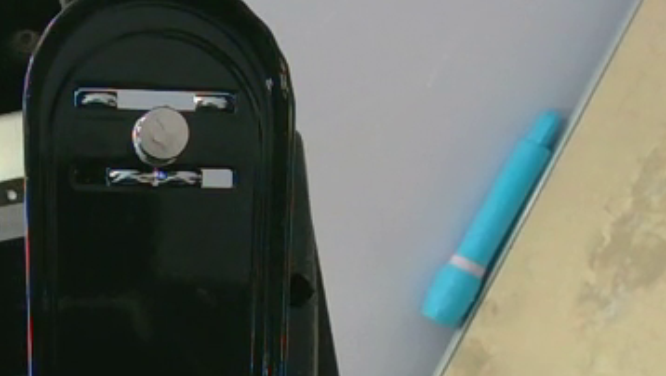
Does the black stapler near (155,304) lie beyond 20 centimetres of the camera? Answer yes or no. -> No
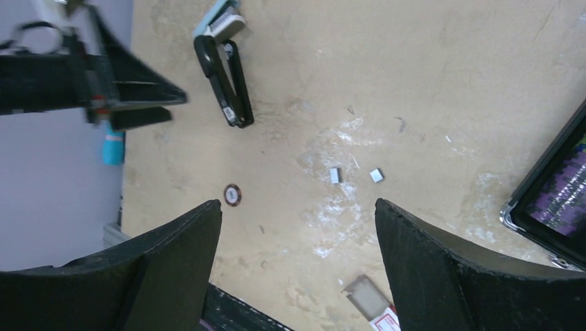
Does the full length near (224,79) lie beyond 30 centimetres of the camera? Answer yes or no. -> Yes
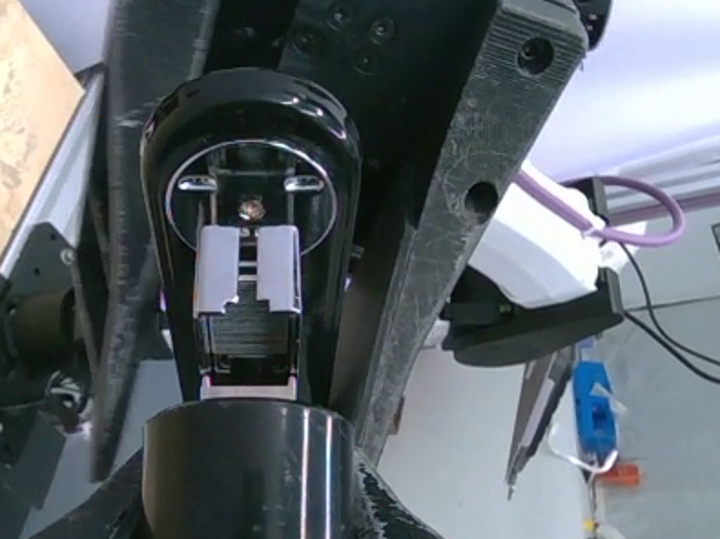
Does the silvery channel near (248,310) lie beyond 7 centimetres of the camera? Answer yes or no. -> Yes
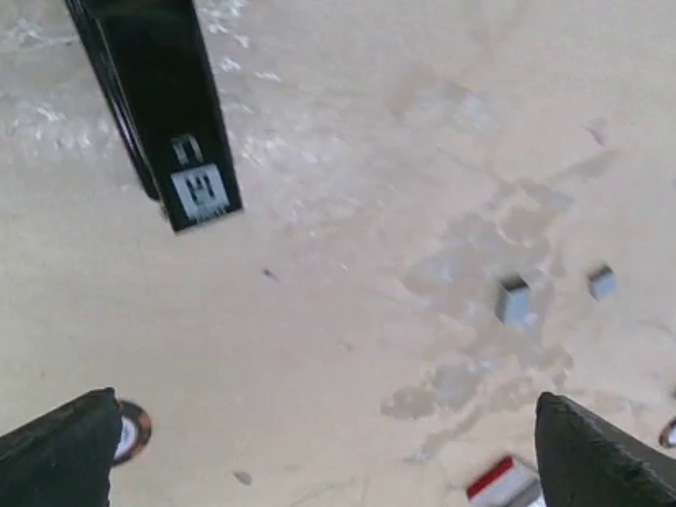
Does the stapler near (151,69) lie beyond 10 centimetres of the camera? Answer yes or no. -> Yes
